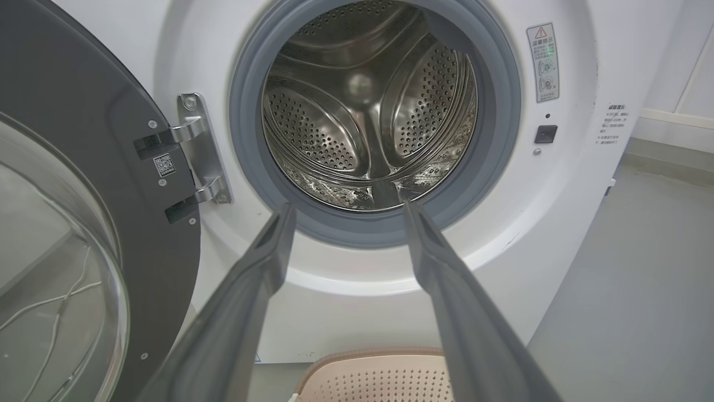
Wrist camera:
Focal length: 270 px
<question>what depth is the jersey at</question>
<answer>No jersey in view, so I can't say.</answer>
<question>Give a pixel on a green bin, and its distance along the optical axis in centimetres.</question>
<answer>I can't spot any green bin.</answer>
<question>Guess how far the point at (340, 221) is from the lens.</question>
<answer>Around 42.9 cm</answer>
<question>From the camera's point of view, is the point at (395, 39) or the point at (149, 73) farther away?</question>
<answer>The point at (395, 39)</answer>
<question>Length of the straight line joining the point at (380, 175) and the drum at pixel (367, 105)?</question>
<answer>Around 20.1 cm</answer>
